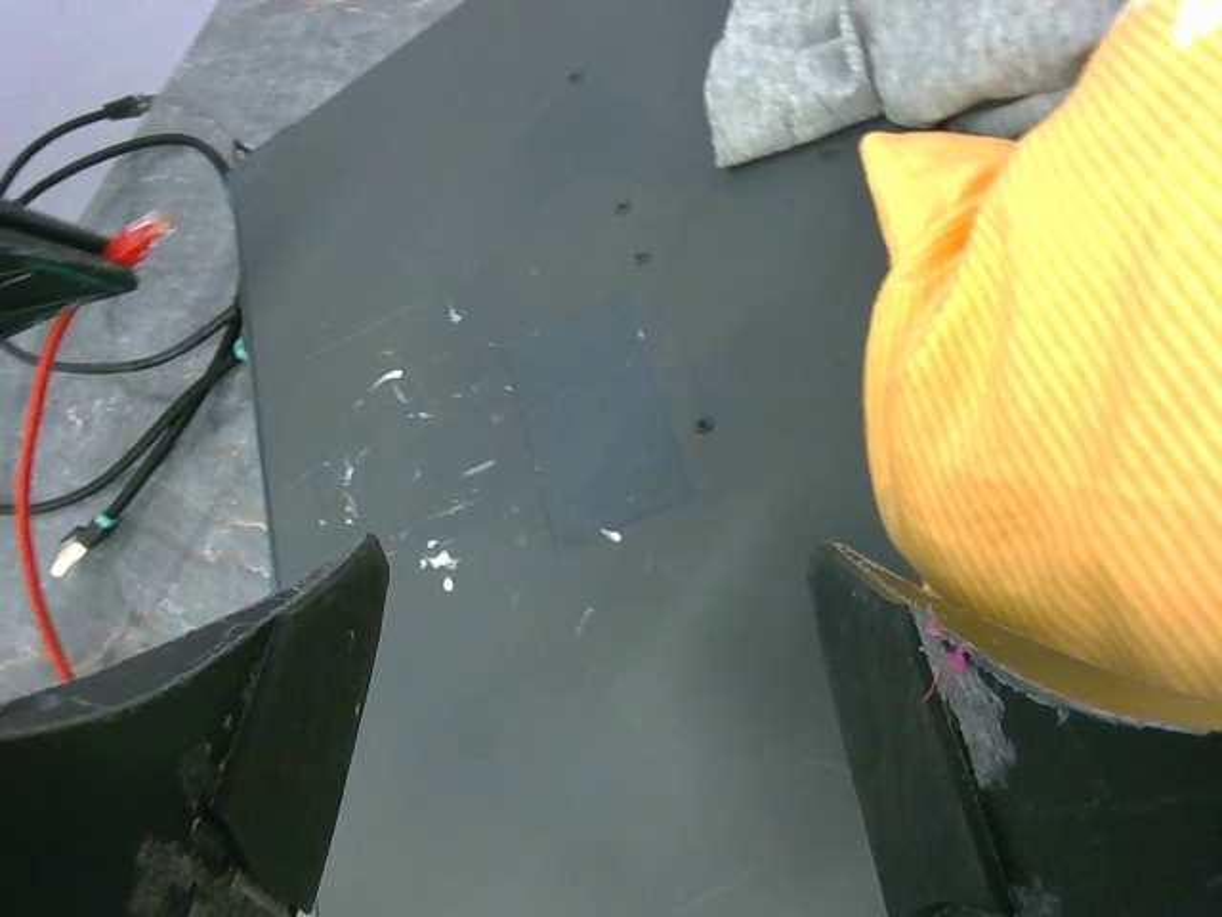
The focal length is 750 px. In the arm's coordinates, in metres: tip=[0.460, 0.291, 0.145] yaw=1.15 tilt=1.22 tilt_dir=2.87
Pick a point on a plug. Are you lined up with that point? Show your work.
Plug: pixel (83, 539)
Spot straight below the gripper: (711, 611)
Gap right in the picture ≈ -0.367 m
Gap up in the picture ≈ 0.065 m
Picture right, in the arm's axes = (cos(yaw), sin(yaw)) = (cos(1.15), sin(1.15)) = (0.408, 0.913)
Picture up, in the arm's axes = (-sin(yaw), cos(yaw)) = (-0.913, 0.408)
Move = gap right · picture right + gap up · picture up = -0.367 · (0.408, 0.913) + 0.065 · (-0.913, 0.408) = (-0.209, -0.309) m
Goal = tip + move = (0.460, 0.291) + (-0.209, -0.309) = (0.251, -0.018) m
Distance to move = √((-0.209)² + (-0.309)²) = 0.373 m
Lined up (within 0.02 m)? 0.373 ≥ 0.02, so no
